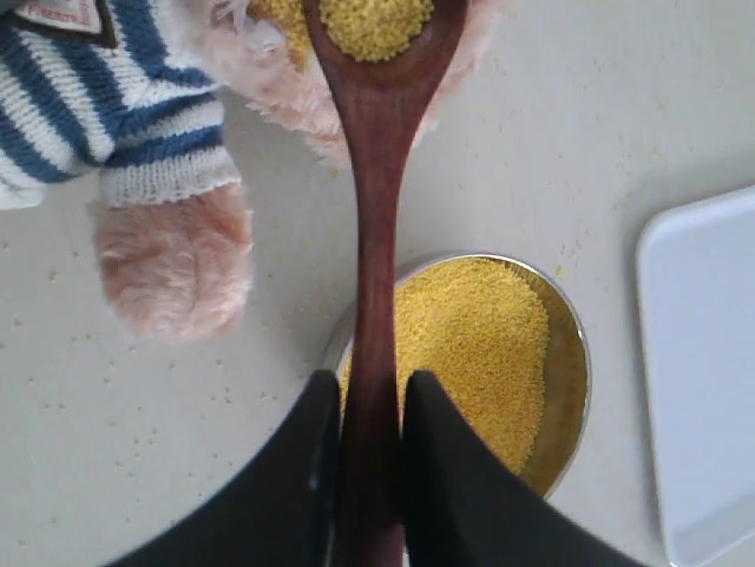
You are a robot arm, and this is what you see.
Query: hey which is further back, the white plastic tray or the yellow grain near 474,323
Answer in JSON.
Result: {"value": "white plastic tray"}
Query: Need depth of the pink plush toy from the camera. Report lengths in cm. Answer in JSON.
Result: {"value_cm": 16.8}
